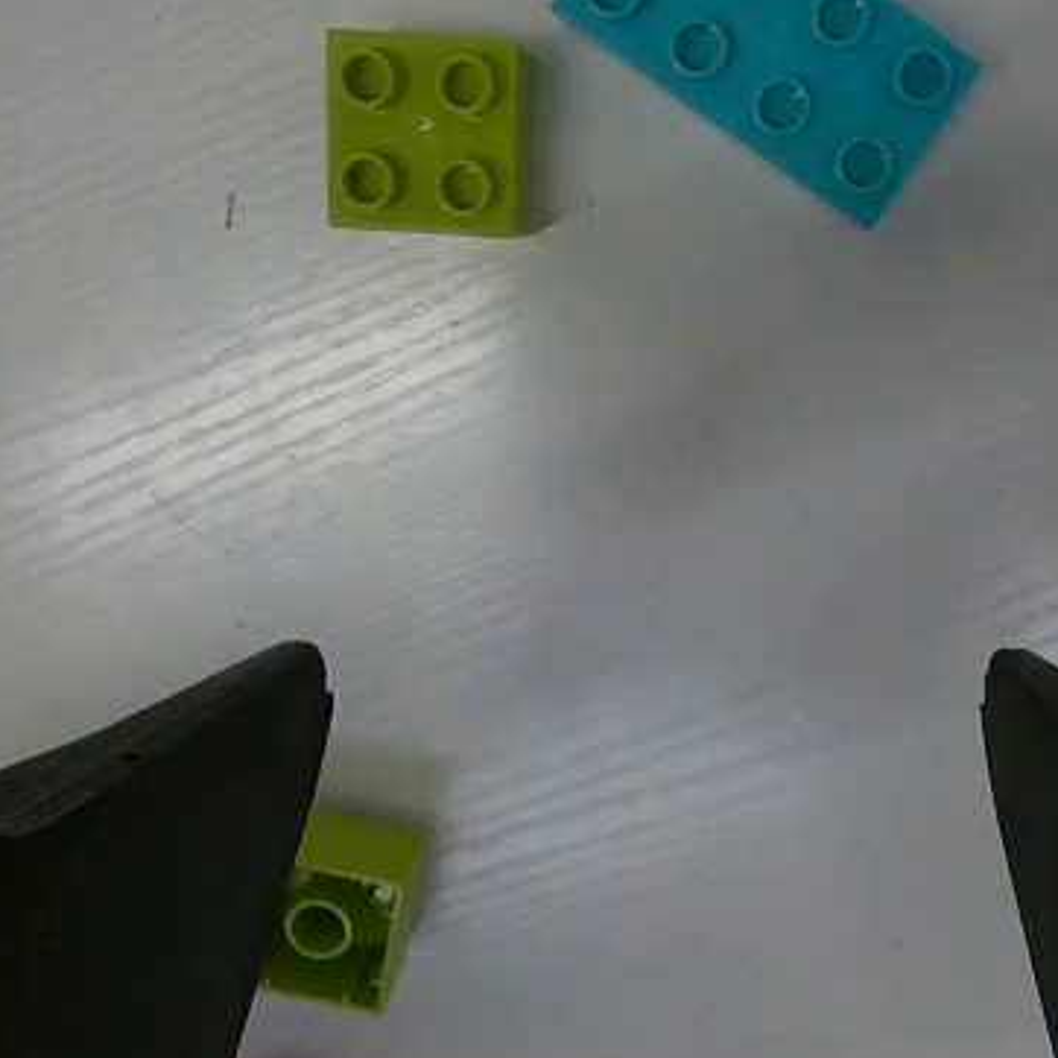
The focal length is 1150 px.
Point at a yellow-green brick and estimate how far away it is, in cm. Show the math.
Location: (425, 109)
Endpoints: (328, 132), (527, 132)
Apparent span = 527 - 328 = 199 px
Actual span ≈ 3.3 cm
Depth = focal length × actual span / apparent span = 1150 × 3.3 / 199 = 19.1 cm
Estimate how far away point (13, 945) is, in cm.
8.3
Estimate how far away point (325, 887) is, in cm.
22.6
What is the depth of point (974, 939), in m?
0.246
